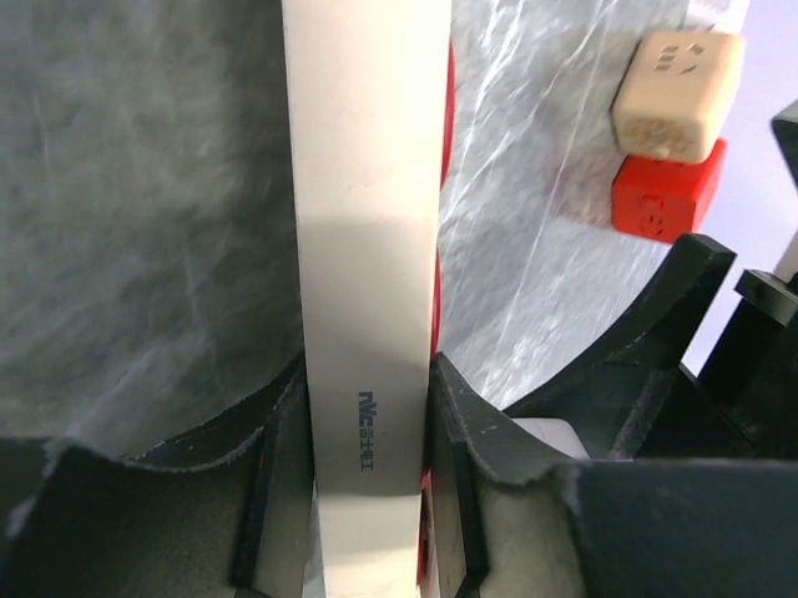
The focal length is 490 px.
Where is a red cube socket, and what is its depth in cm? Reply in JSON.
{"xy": [661, 196], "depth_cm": 34.6}
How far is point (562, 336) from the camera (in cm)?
39.7
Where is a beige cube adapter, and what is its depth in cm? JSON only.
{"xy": [677, 92], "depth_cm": 28.6}
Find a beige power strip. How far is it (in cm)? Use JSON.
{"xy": [367, 59], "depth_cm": 7.8}
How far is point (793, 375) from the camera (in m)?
0.148
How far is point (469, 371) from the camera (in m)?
0.271
